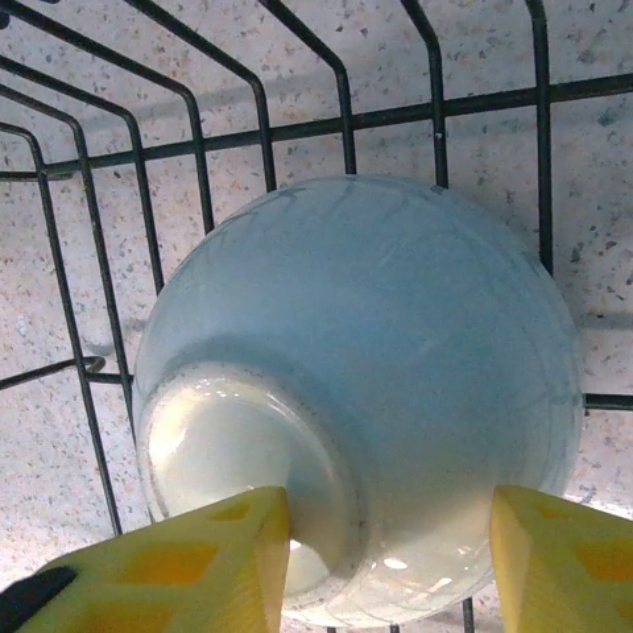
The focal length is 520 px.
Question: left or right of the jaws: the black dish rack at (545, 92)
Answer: right

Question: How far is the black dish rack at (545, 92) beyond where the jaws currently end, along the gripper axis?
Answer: 8.5 cm

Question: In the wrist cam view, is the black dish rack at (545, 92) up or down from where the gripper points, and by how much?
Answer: 6.6 cm up

